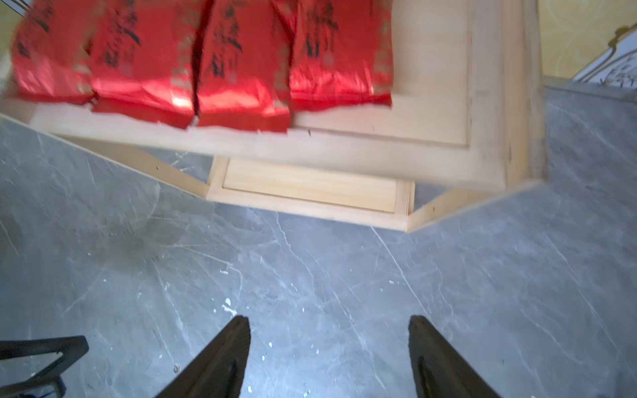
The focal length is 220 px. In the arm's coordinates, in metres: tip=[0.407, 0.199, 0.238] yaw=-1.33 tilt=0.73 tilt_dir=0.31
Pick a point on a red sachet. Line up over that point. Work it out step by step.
Red sachet: at (341, 72)
Going straight down, the gripper lands at: (336, 284)
Gap right in the picture ~ 0.007 m
Gap up in the picture ~ 0.117 m
Picture right, in the arm's axes = (cos(yaw), sin(yaw)) = (cos(-1.33), sin(-1.33)) = (0.238, -0.971)
Picture up, in the arm's axes = (-sin(yaw), cos(yaw)) = (0.971, 0.238)
Move = gap right * picture right + gap up * picture up = 0.007 * (0.238, -0.971) + 0.117 * (0.971, 0.238) = (0.115, 0.021) m
Target = tip + move = (0.407, 0.199) + (0.115, 0.021) = (0.522, 0.220) m
Distance to move = sqrt(0.115**2 + 0.021**2) = 0.117 m
Lined up before the move (within 0.02 m)? 0.117 >= 0.02, so no
